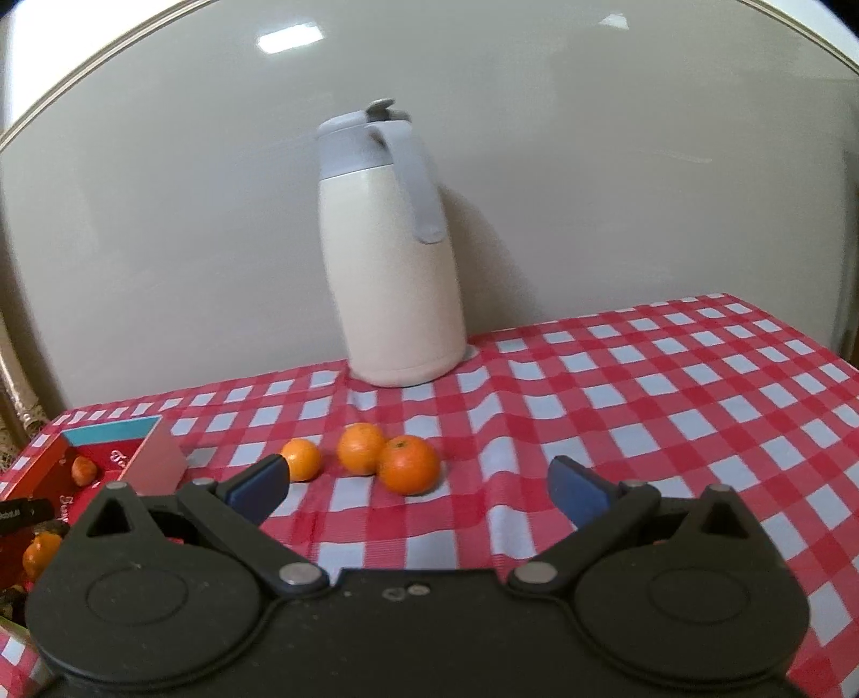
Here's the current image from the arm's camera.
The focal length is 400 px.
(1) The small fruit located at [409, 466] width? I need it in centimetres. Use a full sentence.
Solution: The span of the small fruit located at [409, 466] from edge to edge is 4.1 cm.
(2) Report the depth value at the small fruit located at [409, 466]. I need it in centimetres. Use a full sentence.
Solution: From the look of it, the small fruit located at [409, 466] is 24.8 cm from the camera.
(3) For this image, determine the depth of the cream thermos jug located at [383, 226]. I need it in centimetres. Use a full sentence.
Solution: From the lens, the cream thermos jug located at [383, 226] is about 32.4 cm away.
